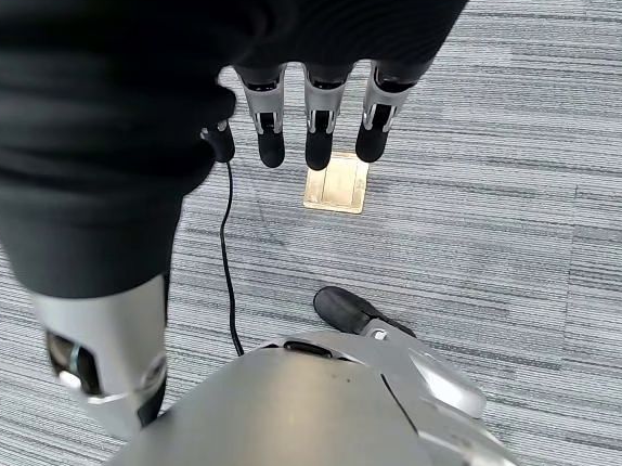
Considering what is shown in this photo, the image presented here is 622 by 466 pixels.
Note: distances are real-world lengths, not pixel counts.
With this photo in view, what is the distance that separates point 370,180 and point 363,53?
506 millimetres

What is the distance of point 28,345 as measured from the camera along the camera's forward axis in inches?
24.11

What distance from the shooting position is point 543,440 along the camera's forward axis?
53.0 cm

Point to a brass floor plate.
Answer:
[335, 183]

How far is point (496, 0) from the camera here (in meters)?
0.61

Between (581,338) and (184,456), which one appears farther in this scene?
(581,338)

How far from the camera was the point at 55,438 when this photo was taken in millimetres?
586

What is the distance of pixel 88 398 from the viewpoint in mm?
71

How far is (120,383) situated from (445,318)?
556 millimetres

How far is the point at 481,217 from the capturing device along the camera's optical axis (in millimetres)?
564

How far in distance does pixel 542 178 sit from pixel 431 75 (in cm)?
24.8

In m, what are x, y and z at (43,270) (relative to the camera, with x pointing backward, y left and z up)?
(-0.058, 0.047, -0.007)

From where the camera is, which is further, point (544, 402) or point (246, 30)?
point (544, 402)

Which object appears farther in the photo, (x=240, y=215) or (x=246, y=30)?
(x=240, y=215)

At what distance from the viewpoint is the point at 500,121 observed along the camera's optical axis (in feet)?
1.92

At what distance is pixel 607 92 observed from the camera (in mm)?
580

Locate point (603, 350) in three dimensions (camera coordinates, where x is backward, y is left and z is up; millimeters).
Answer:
(-535, -445, -180)

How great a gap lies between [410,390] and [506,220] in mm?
535
